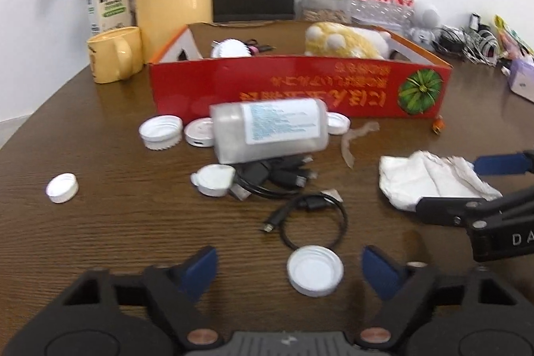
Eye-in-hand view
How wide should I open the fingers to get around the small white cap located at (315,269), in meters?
0.03 m, roughly.

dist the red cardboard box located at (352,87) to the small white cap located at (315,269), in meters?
Straight line: 0.20 m.

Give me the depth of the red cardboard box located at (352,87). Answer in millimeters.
I'd say 288 mm.

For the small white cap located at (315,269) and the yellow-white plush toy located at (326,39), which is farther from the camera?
Probably the yellow-white plush toy.

